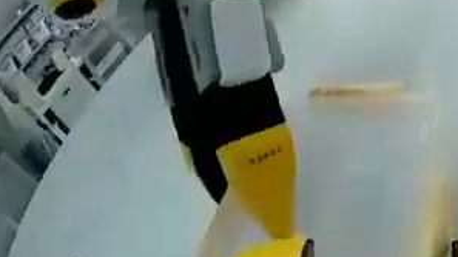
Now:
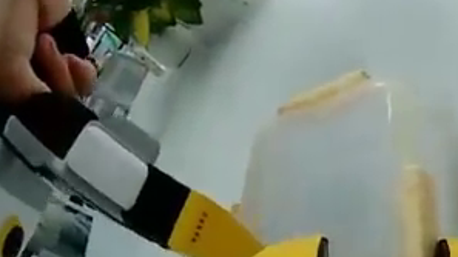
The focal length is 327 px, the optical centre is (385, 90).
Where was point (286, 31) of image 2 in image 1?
[319, 22]
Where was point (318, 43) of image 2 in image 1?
[350, 43]
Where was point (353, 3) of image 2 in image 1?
[394, 17]
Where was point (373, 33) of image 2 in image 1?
[408, 48]
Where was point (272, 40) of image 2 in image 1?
[303, 27]
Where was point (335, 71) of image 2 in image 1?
[362, 73]
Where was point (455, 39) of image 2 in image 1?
out of view
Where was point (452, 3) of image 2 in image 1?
out of view
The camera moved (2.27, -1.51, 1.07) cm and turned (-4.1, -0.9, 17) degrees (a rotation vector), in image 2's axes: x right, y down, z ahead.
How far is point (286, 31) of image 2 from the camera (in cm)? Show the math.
Same point in image 1: (319, 22)
Lens distortion: too large to triangulate
Depth by eye ≈ 43.2 cm
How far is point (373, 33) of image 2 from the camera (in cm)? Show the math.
Same point in image 1: (408, 48)
Lens distortion: small
With the camera's turn undone = (408, 48) rotated by (4.1, 0.9, -17) degrees = (396, 18)
Shift in x = 396 − 373 = 23 px
Pixels from centre = 396 − 385 = 11 px
Depth = (focal length × move right − pixels from centre × move ahead) ÷ shift = (327 × 2.27 − 11 × 1.07) ÷ 23 = (742.29 − 11.77) ÷ 23 = 730.52 ÷ 23 = 31.8 cm
